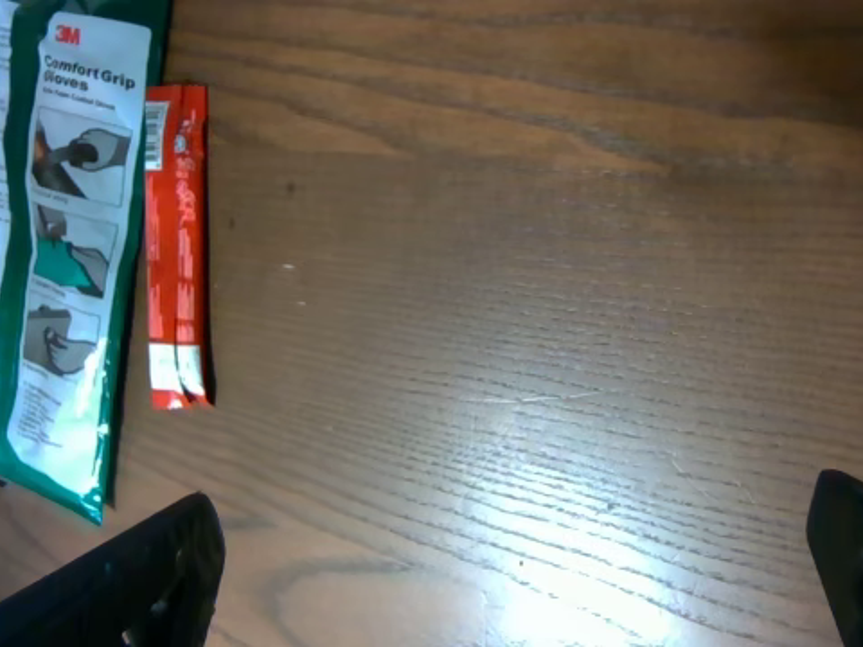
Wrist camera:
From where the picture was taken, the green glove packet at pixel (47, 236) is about 30 cm away.
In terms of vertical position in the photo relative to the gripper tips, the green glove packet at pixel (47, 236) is further up.
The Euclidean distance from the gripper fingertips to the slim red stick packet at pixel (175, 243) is 25 cm.
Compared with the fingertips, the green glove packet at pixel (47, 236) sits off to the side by 23 cm left.
